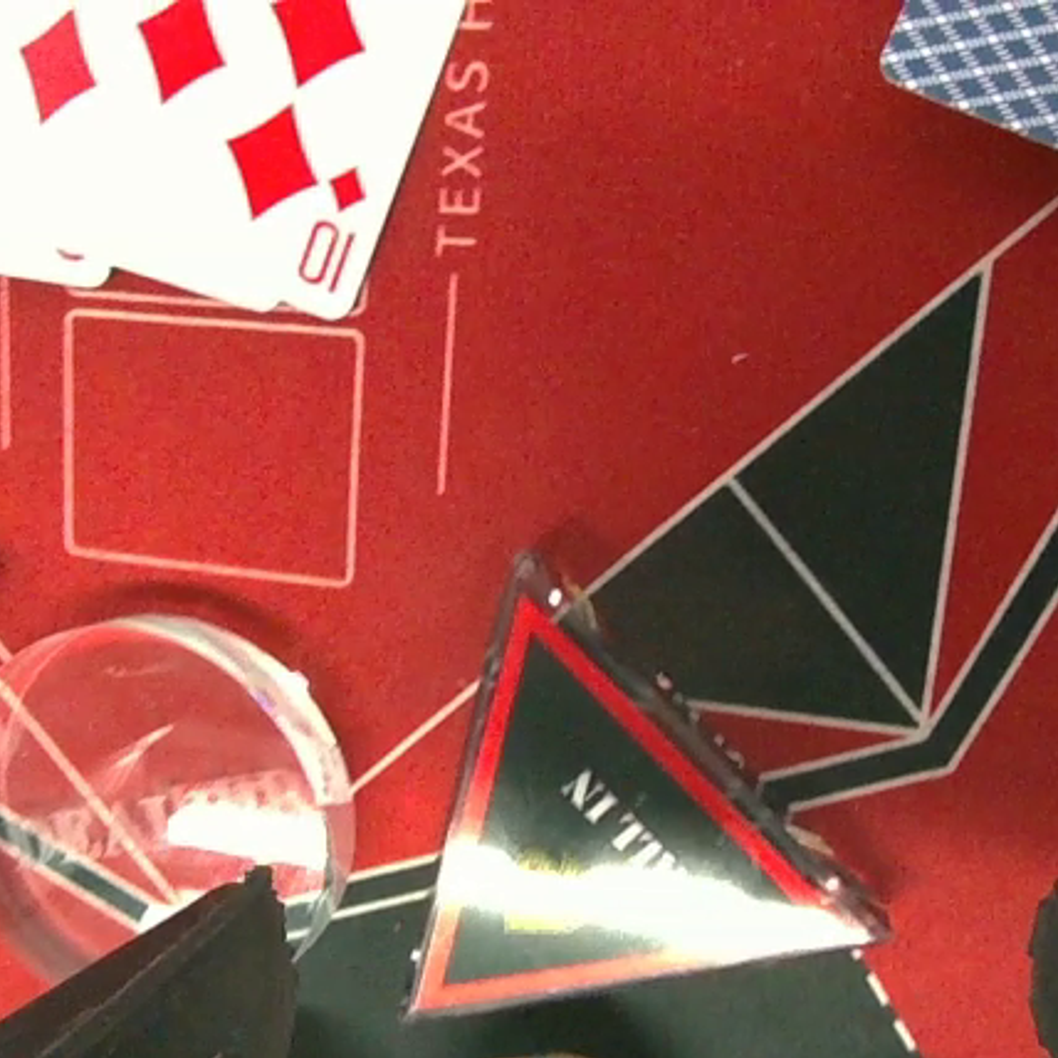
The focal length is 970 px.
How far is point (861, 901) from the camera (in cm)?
12.4
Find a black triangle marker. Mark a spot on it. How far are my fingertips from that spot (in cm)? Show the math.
Where the fingertips would meet: at (660, 933), depth ≈ 9.6 cm
Black triangle marker: at (619, 854), depth ≈ 12.6 cm
Ahead = object depth − fingertip depth = 12.6 − 9.6 = 3.0 cm
Right of the fingertips ≈ -0.5 cm
Down from the fingertips ≈ 0.0 cm
Total distance = √(ahead² + right² + down²) = √(3.0² + (-0.5)² + 0.0²) = 3.0 cm
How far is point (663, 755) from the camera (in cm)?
12.3
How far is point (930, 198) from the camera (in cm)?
11.7
